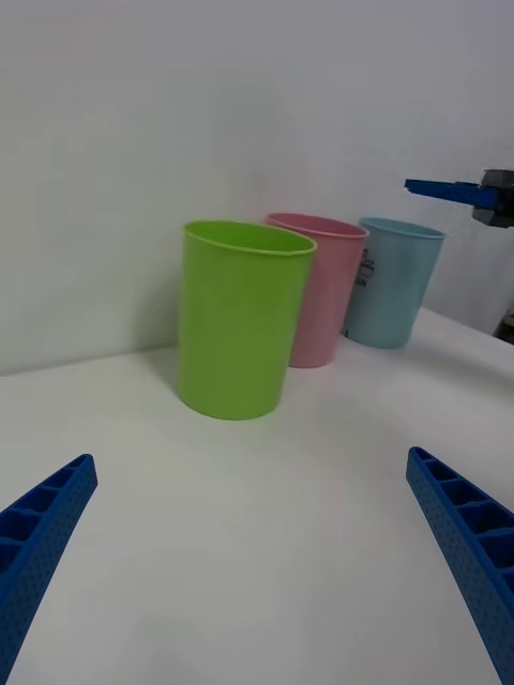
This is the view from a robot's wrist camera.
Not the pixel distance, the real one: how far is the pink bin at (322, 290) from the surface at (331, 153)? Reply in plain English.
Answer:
Roughly 10.4 inches in a straight line.
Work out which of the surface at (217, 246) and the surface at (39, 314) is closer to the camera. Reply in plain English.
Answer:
the surface at (217, 246)
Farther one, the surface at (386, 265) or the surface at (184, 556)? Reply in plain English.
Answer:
The surface at (386, 265) is further.
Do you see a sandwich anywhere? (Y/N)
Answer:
N
